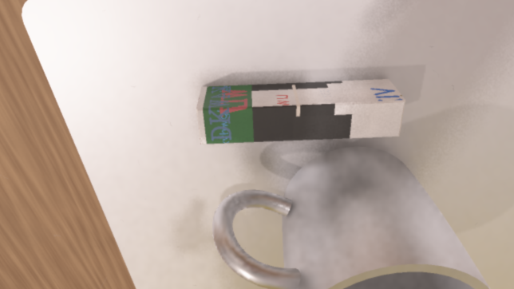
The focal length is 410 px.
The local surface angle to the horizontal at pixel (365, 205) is 89 degrees.
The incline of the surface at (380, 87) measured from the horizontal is 90 degrees.
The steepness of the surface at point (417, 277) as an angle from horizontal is 88 degrees.
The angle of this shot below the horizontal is 60 degrees.
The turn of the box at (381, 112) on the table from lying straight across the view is 2 degrees.
